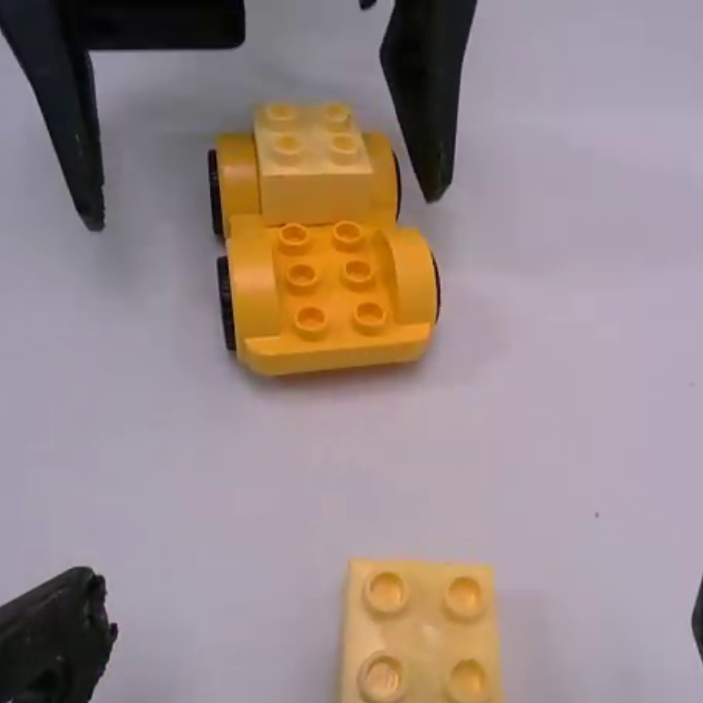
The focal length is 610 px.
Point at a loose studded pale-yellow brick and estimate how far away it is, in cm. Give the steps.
Position in the image: (425, 657)
Edges: (342, 649), (498, 649)
Apparent span = 498 - 342 = 156 px
True span ≈ 3.2 cm
Depth = focal length × true span / apparent span = 610 × 3.2 / 156 = 12.5 cm
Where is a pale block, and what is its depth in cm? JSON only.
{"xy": [315, 184], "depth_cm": 17.4}
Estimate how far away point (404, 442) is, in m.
0.173
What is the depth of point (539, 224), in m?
0.237
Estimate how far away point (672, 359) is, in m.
0.207
